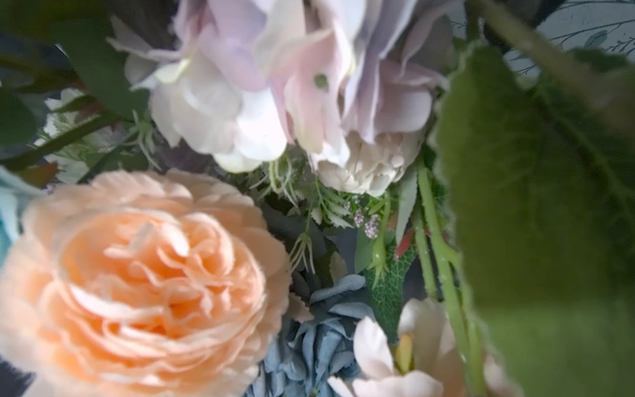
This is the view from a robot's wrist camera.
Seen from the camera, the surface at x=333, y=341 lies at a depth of 5.6 inches.
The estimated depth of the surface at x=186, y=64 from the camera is 2.9 inches.
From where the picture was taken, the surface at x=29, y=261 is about 3.1 inches away.
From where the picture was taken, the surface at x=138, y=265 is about 3.2 inches away.
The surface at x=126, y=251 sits 3.2 inches from the camera.
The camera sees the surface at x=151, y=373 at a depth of 3.0 inches.
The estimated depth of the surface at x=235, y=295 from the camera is 3.4 inches.
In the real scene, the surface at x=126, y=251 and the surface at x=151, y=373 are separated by 1.2 inches, point to point.
